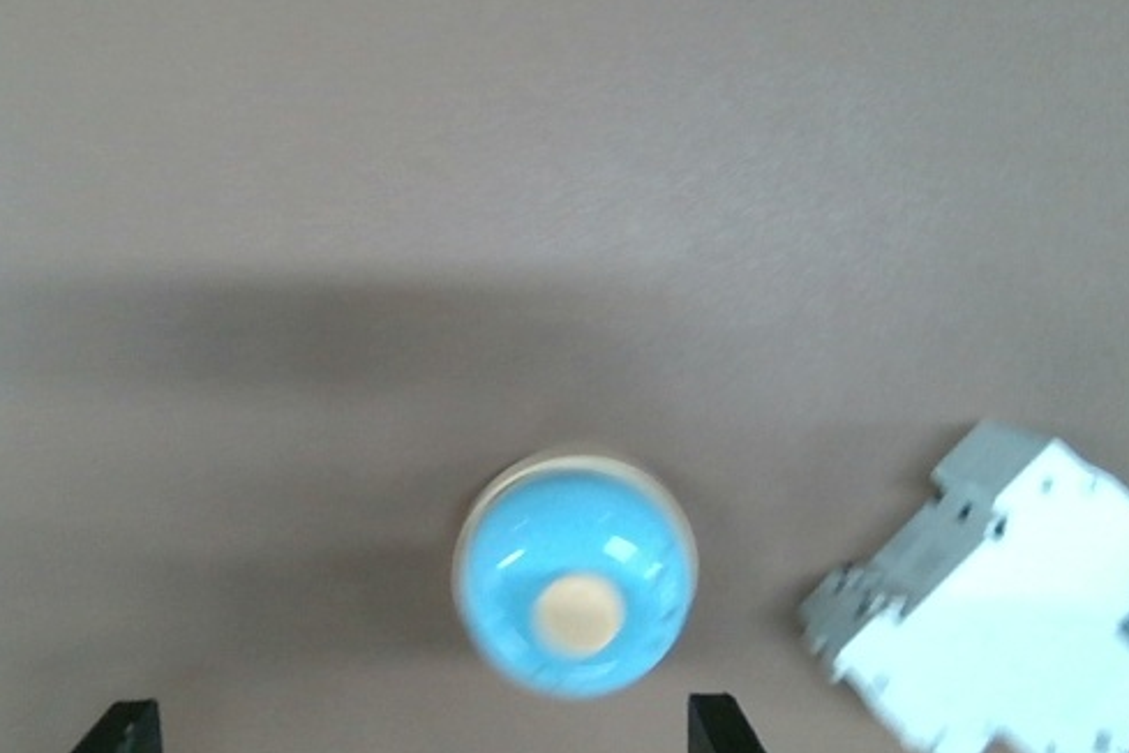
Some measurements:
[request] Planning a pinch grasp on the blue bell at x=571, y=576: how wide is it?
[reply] 6.2 cm
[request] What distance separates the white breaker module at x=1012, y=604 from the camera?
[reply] 21.1 cm
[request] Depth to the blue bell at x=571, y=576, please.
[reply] 21.4 cm
